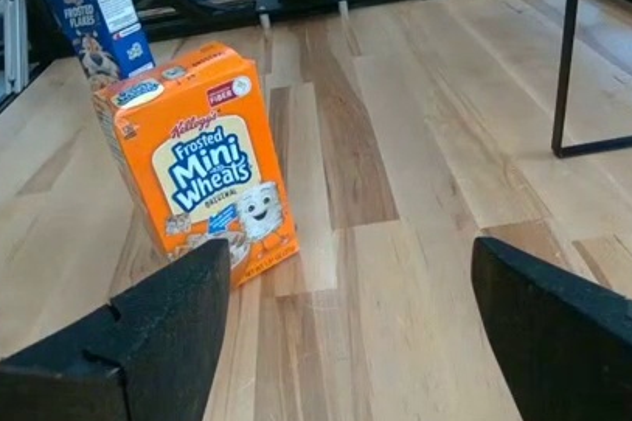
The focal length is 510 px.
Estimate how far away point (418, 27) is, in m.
0.598
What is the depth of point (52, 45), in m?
0.705
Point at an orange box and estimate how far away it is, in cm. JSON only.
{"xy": [184, 121], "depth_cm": 23.6}
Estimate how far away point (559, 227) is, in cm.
29.1
